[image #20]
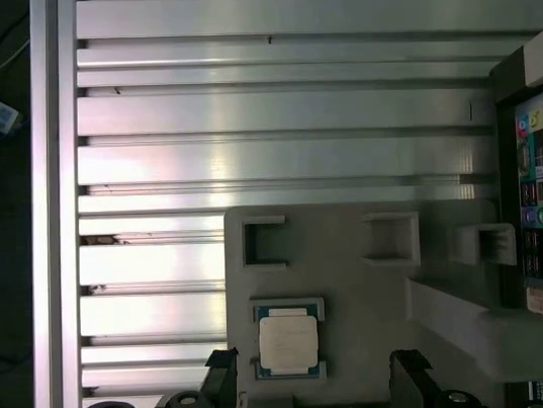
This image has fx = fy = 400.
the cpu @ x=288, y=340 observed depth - 29.4 centimetres
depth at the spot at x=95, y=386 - 31.9 centimetres
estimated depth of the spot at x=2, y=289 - 116.5 centimetres
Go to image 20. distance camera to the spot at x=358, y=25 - 32.6 centimetres
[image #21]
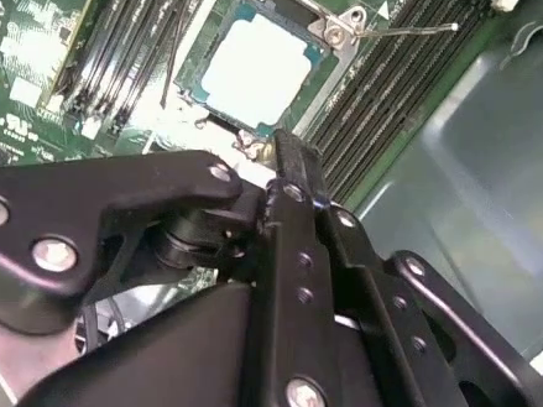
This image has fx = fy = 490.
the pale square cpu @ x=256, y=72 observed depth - 23.6 centimetres
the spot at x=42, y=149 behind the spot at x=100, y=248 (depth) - 18.3 centimetres
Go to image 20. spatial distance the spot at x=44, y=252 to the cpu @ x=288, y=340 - 20.3 centimetres
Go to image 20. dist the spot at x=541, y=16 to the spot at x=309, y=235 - 26.6 centimetres
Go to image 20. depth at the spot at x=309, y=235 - 31.3 centimetres
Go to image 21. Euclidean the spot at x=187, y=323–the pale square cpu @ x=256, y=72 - 18.1 centimetres
